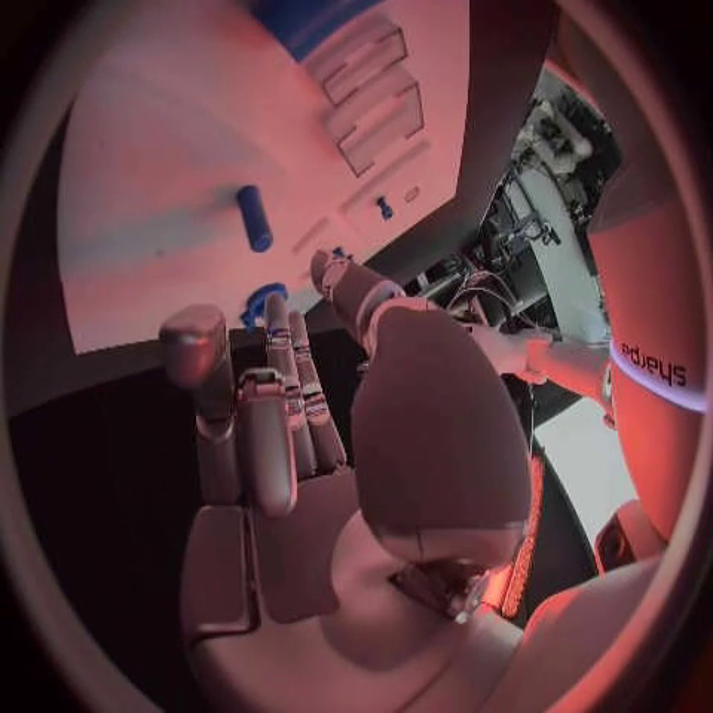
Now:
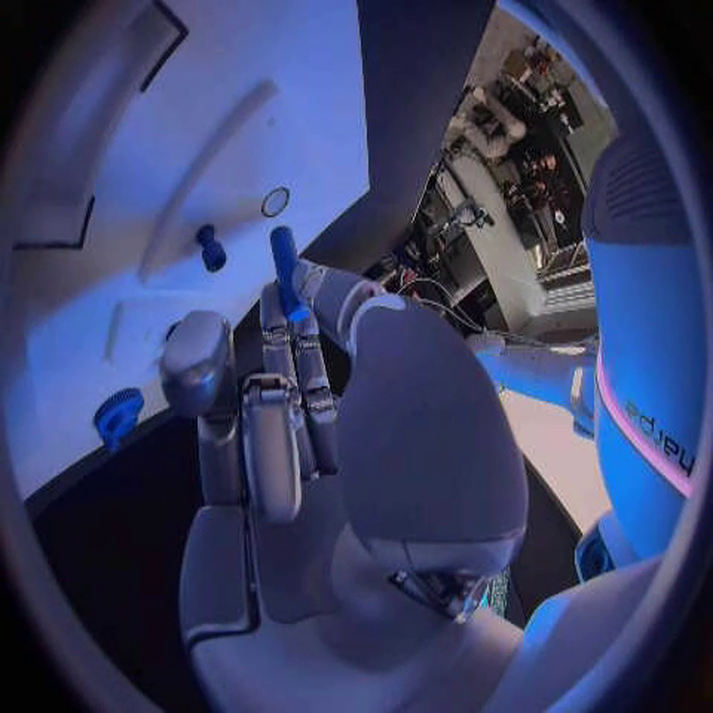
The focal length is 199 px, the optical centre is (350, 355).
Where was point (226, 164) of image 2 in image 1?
[401, 167]
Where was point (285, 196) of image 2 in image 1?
[415, 190]
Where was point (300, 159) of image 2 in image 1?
[427, 173]
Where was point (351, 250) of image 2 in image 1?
[433, 238]
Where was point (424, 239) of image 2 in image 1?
[489, 246]
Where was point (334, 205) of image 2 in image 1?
[434, 202]
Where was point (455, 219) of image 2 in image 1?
[520, 231]
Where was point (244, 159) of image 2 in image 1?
[408, 167]
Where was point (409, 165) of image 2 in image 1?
[481, 181]
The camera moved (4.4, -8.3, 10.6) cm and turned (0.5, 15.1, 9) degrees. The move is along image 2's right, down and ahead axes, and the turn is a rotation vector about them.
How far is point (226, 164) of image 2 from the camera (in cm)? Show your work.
In image 1: (401, 167)
Lens distortion: too large to triangulate
Estimated depth: about 6.9 cm
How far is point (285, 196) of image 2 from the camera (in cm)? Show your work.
In image 1: (415, 190)
Lens distortion: too large to triangulate
Estimated depth: about 12.2 cm
